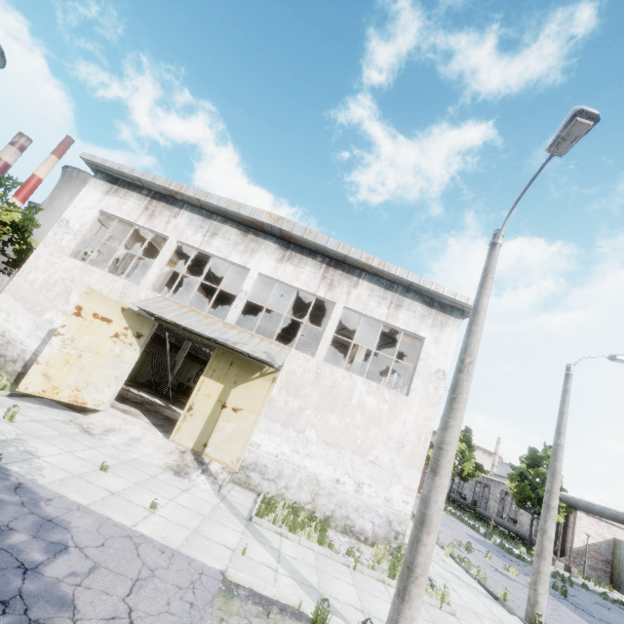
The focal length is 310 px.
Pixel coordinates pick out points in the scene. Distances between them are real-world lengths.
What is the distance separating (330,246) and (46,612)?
12638 mm

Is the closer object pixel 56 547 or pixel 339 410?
pixel 56 547

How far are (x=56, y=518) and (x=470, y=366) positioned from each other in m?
8.19

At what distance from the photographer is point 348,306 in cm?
1364

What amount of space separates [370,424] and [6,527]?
10.3m

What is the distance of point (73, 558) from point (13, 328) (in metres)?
12.2

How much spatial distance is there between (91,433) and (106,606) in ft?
24.7

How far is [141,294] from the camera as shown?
44.0ft

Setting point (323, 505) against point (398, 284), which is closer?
point (323, 505)

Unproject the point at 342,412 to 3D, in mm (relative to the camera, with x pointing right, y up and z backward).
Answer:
(1209, -3972, -12281)

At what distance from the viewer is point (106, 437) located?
10281 mm

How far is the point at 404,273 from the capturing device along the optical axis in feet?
44.4

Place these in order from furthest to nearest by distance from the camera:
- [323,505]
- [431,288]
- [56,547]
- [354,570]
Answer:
[431,288] → [323,505] → [354,570] → [56,547]

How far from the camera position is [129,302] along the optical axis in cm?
1329

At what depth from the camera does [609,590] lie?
24312 millimetres

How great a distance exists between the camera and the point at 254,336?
12.8m

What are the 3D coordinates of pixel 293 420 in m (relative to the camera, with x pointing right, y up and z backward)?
(-0.70, -4.22, -12.12)

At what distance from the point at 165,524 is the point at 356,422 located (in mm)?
7350

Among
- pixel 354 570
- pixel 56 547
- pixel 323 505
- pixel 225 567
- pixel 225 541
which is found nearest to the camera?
pixel 56 547

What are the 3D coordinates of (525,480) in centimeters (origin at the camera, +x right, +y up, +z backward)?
(1864, -1471, -2730)

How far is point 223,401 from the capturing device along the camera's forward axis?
12.2 metres

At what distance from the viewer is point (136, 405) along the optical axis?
15914 mm

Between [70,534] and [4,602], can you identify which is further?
[70,534]
